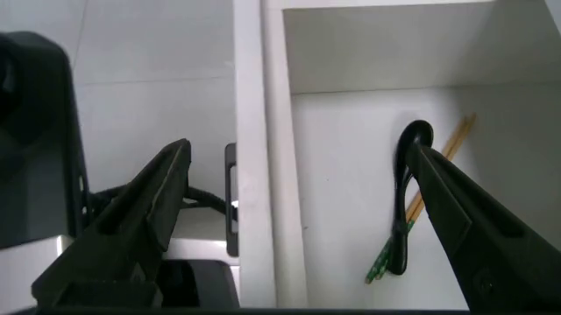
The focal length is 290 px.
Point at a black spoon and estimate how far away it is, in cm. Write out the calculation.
Location: (415, 135)
Edge pixels: (388, 270), (419, 120)
Size in pixels = √((419 − 388)² + (270 − 120)²) = 153 px
True size ≈ 16.5 cm
Distance from the camera = focal length × true size / size in pixels = 290 × 16.5 / 153 = 31.3 cm
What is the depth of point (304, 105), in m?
0.36
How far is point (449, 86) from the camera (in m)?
0.37
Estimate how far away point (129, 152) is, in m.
0.68
